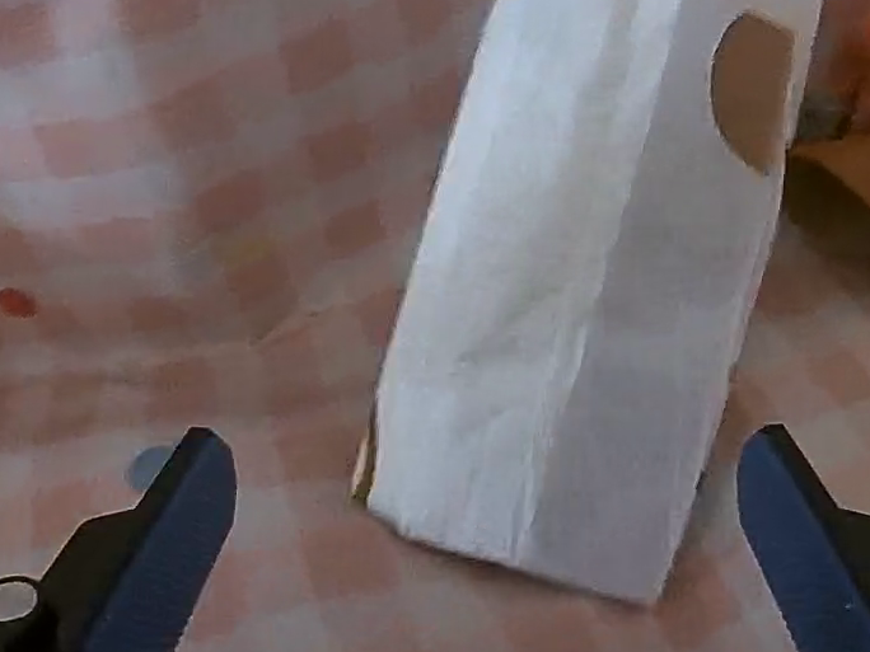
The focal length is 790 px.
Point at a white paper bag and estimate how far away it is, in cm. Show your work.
Position in the image: (608, 188)
Edge pixels: (447, 150), (770, 243)
Size in the image = √((770 - 447)² + (243 - 150)²) = 336 px
True size ≈ 6.6 cm
Depth = focal length × true size / size in the image = 790 × 6.6 / 336 = 15.5 cm
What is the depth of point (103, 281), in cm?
18.4
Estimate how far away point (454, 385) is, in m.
0.142
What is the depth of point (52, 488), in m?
0.151
